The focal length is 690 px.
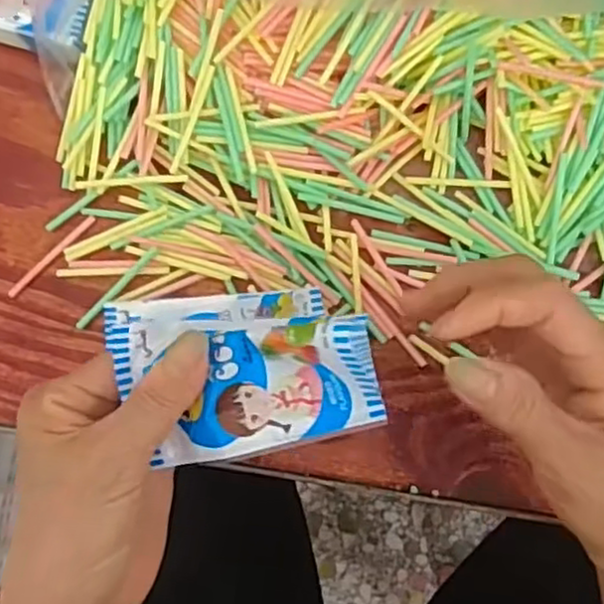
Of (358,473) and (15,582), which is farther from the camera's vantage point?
(358,473)

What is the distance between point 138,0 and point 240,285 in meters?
0.17

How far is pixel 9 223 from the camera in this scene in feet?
1.31

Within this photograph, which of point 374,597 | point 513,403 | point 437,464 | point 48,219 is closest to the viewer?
point 513,403

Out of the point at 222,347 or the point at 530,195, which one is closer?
the point at 222,347

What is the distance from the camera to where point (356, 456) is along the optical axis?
1.204 ft

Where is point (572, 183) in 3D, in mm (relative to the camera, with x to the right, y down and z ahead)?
(147, -64, 364)

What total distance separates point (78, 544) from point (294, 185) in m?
0.21

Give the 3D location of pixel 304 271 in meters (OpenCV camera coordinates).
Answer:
(0.002, -0.017, 0.379)

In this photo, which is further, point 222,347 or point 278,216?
point 278,216

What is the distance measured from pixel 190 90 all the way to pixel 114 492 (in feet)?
0.75

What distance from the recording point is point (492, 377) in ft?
0.80

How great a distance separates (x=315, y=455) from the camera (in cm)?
36.9

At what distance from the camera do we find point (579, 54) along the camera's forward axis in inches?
13.78

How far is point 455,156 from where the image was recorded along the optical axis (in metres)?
0.39

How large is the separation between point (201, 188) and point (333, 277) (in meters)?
0.09

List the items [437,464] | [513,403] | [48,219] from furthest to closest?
[48,219]
[437,464]
[513,403]

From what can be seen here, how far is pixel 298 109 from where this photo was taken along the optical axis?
15.04 inches

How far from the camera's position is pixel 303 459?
36.9cm

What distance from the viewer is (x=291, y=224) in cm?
38.5

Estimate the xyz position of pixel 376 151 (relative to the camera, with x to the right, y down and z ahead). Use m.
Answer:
(0.042, -0.084, 0.380)

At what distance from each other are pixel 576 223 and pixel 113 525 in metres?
0.27

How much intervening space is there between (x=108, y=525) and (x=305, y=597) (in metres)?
0.30
